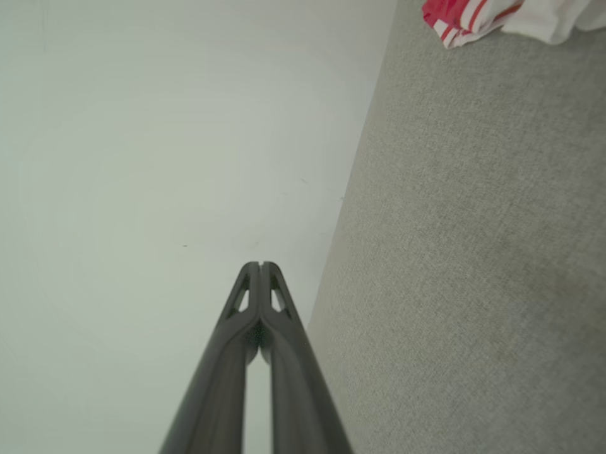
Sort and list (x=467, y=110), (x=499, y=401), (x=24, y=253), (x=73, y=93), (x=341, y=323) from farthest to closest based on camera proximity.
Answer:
1. (x=24, y=253)
2. (x=73, y=93)
3. (x=341, y=323)
4. (x=467, y=110)
5. (x=499, y=401)

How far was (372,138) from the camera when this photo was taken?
1.115 feet

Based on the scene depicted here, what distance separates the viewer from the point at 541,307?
131 mm

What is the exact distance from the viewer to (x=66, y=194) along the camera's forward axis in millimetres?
592

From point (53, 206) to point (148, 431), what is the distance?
0.79 m

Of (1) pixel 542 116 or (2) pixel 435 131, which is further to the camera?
(2) pixel 435 131

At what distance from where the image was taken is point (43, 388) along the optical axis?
784mm

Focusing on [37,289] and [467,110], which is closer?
[467,110]

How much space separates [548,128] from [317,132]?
51.1cm

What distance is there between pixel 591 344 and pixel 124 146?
0.68 metres

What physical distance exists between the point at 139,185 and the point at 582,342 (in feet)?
2.22

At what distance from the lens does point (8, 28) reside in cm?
46.6

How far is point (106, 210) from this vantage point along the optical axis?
0.62 meters

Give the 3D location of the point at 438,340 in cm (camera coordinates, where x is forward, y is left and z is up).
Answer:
(18.2, -7.7, -6.5)

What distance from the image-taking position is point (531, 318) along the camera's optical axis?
0.13 metres

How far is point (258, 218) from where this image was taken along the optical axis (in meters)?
0.68

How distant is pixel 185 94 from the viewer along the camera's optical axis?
561 millimetres

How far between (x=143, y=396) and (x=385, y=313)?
93.3 cm

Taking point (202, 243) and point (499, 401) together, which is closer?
point (499, 401)

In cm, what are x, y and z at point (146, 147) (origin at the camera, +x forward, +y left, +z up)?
(58.6, 31.0, 16.0)

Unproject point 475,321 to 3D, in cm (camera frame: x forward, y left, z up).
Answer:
(16.0, -8.5, -4.7)

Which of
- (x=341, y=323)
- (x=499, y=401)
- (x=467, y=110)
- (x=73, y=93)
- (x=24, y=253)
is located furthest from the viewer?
(x=24, y=253)

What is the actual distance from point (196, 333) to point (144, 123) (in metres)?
0.53
